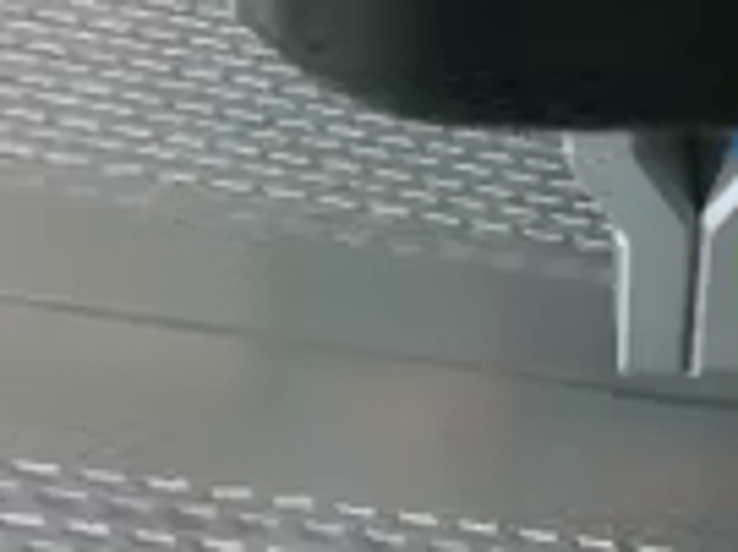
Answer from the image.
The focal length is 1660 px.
The distance from the camera to the point at <226, 161> comes out to 64.7 cm.
The distance from the camera to the point at <254, 40> is 69.7 cm.
Looking through the camera, the point at <128, 150> is about 64.4 cm away.
The point at <407, 254> lies at roughly 62.5 cm from the camera.
